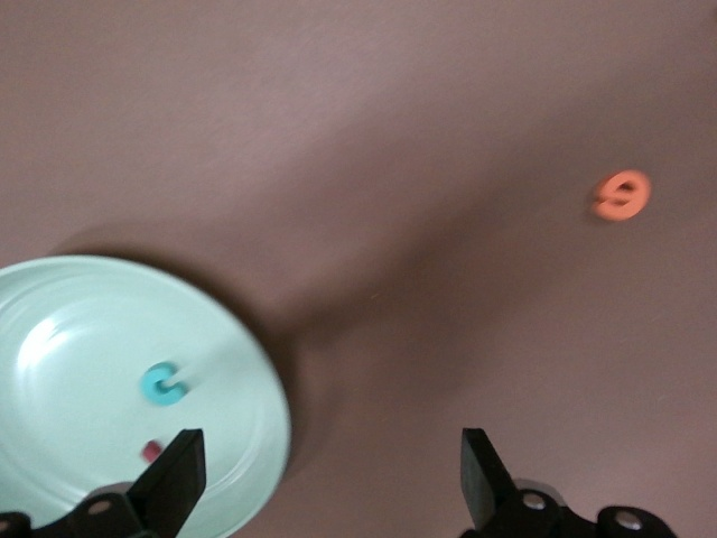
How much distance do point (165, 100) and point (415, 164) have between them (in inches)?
5.09

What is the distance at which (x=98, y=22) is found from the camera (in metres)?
0.203

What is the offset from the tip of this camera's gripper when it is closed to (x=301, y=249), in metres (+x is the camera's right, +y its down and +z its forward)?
(-0.023, -0.076, 0.074)

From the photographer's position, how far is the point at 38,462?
0.861ft

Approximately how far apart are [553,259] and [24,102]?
0.942ft

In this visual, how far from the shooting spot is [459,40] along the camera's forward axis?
0.690 feet

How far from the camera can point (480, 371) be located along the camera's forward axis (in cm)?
26.4

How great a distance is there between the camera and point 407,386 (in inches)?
10.44

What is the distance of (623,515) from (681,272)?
205 millimetres

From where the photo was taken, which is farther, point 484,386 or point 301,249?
point 484,386

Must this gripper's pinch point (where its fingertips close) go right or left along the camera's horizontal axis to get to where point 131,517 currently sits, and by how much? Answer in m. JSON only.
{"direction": "left", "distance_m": 0.043}

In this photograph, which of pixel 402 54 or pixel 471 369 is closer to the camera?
pixel 402 54

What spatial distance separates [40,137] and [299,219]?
13.6 centimetres

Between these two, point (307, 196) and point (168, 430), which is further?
point (168, 430)

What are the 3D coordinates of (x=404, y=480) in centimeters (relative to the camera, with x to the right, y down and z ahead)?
(2.8, 13.7, 28.6)

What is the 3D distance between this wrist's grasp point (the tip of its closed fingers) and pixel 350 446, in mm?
122

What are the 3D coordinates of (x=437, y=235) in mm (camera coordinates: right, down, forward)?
(41, -21, 238)

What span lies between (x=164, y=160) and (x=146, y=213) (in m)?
0.030

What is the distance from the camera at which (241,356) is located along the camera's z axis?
23.9cm

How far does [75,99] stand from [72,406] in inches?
6.82

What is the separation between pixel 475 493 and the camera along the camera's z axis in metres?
0.131

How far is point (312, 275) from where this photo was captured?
9.55 inches

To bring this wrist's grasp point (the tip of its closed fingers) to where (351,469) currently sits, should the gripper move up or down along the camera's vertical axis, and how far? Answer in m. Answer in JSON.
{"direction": "down", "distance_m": 0.065}

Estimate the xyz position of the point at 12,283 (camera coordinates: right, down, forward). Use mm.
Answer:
(-176, 5, 217)

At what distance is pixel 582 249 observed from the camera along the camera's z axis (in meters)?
0.243
